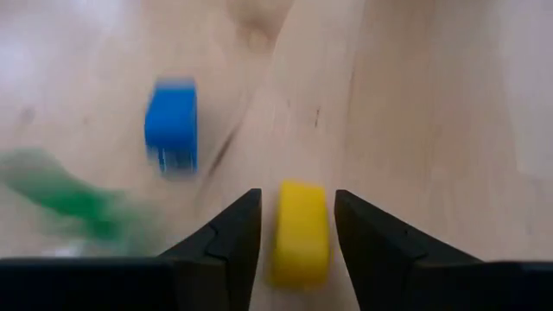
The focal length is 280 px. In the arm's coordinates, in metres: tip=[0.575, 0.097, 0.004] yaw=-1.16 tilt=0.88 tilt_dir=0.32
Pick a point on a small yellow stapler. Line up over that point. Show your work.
Small yellow stapler: pixel (301, 232)
Going straight down, the gripper lands at: (302, 203)
Error right in the picture ≈ -0.003 m
Error up in the picture ≈ -0.014 m
Picture right, in the arm's axes = (cos(yaw), sin(yaw)) = (cos(-1.16), sin(-1.16)) = (0.399, -0.917)
Picture up, in the arm's axes = (-sin(yaw), cos(yaw)) = (0.917, 0.399)
Move = error right × picture right + error up × picture up = -0.003 × (0.399, -0.917) + (-0.014) × (0.917, 0.399) = (-0.014, -0.003) m
Target = tip + move = (0.575, 0.097) + (-0.014, -0.003) = (0.561, 0.094) m
Distance to move = √((-0.014)² + (-0.003)²) = 0.014 m
Lined up to begin with (within 0.02 m)? 0.014 < 0.02, so yes
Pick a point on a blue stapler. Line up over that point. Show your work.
Blue stapler: pixel (171, 125)
Going straight down, the gripper lands at: (302, 203)
Error right in the picture ≈ -0.053 m
Error up in the picture ≈ 0.026 m
Picture right, in the arm's axes = (cos(yaw), sin(yaw)) = (cos(-1.16), sin(-1.16)) = (0.399, -0.917)
Picture up, in the arm's axes = (-sin(yaw), cos(yaw)) = (0.917, 0.399)
Move = error right × picture right + error up × picture up = -0.053 × (0.399, -0.917) + 0.026 × (0.917, 0.399) = (0.003, 0.059) m
Target = tip + move = (0.575, 0.097) + (0.003, 0.059) = (0.578, 0.156) m
Distance to move = √(0.003² + 0.059²) = 0.059 m
Lined up to begin with (within 0.02 m)? 0.059 ≥ 0.02, so no
